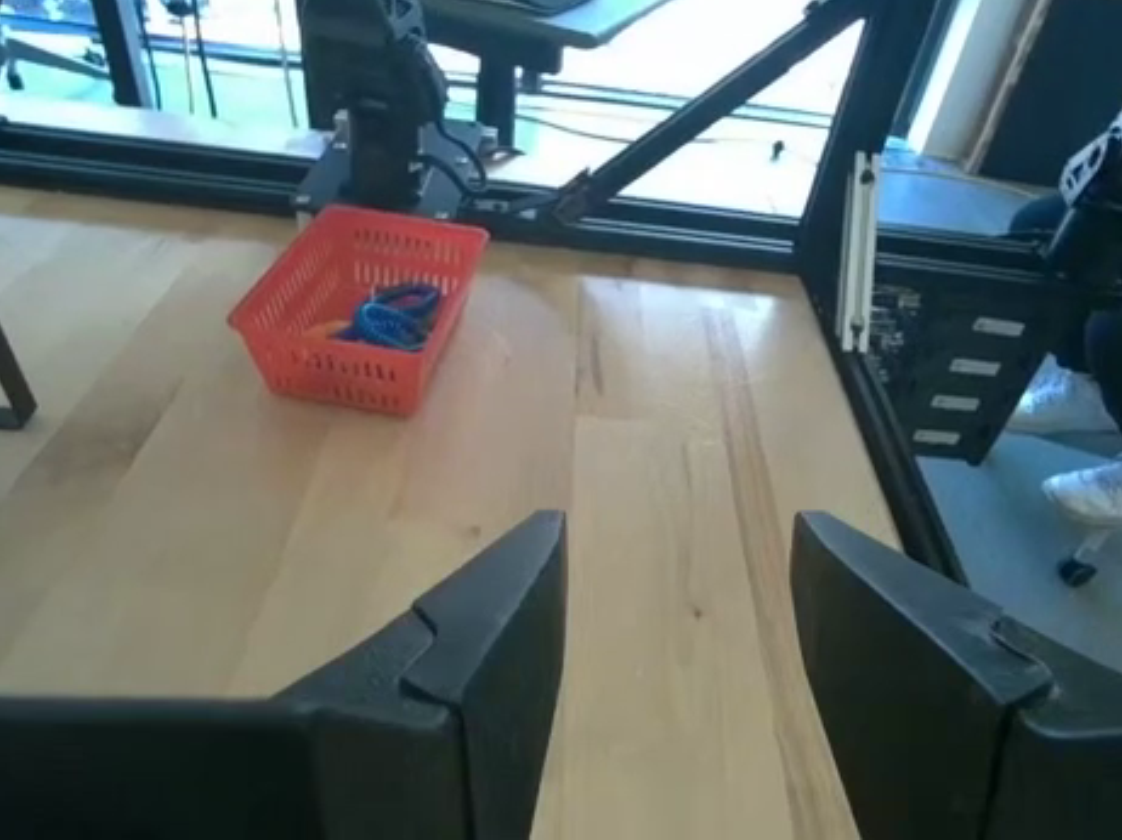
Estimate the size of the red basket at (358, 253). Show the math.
Actual size: about 11.9 cm
Edges: (251, 289), (454, 324)
Size in pixels = sqrt((454 - 251)^2 + (324 - 289)^2) = 206 px
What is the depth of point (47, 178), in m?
0.621
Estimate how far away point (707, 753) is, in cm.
34.3
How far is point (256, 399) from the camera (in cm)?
47.3
